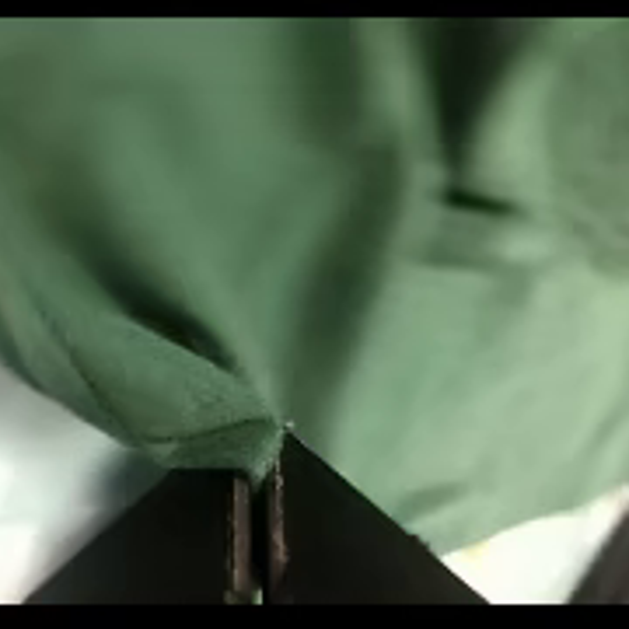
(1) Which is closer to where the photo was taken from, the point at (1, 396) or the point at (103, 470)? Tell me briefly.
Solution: The point at (1, 396) is closer to the camera.
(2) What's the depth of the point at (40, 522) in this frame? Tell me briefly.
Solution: I'd say 18.4 cm.
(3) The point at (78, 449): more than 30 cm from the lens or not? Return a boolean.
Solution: False
